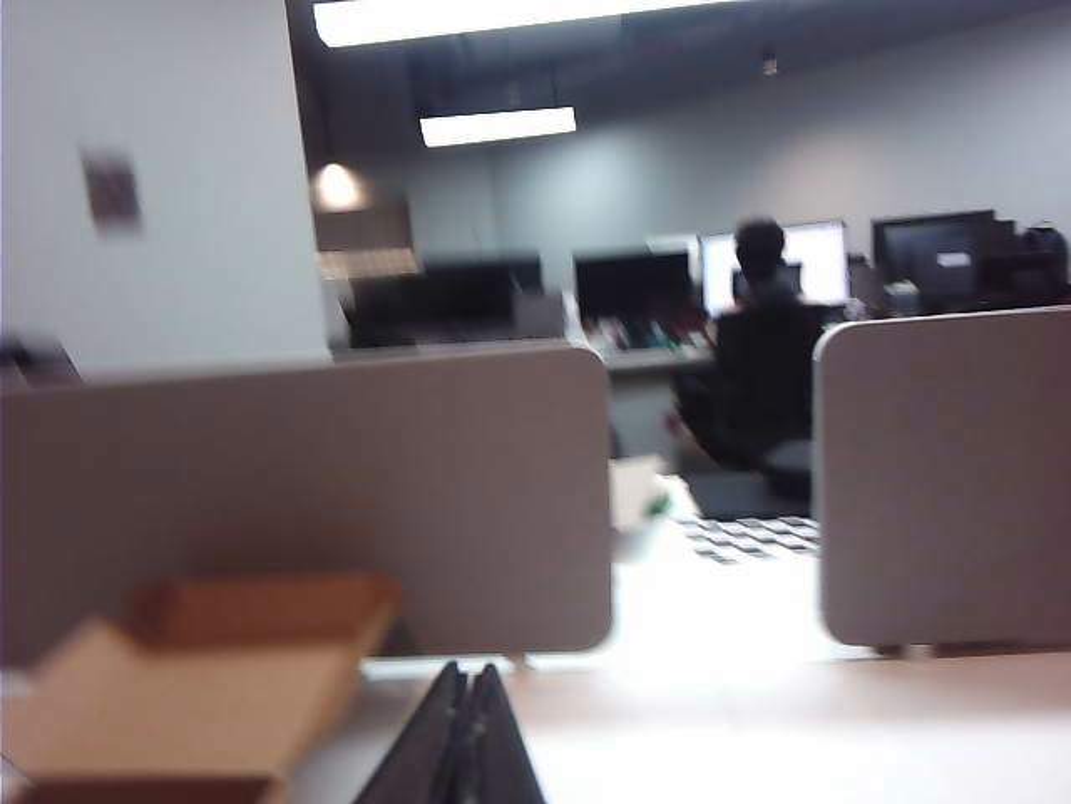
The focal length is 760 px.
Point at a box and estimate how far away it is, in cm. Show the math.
Location: (191, 702)
Endpoints: (32, 689), (352, 689)
Size in the image = 352 - 32 = 320 px
Physical size ≈ 27.0 cm
Distance = focal length · physical size / size in the image = 760 · 27.0 / 320 = 64.1 cm
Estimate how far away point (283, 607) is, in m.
0.742
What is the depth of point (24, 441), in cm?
75.3
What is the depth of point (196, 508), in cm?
76.1
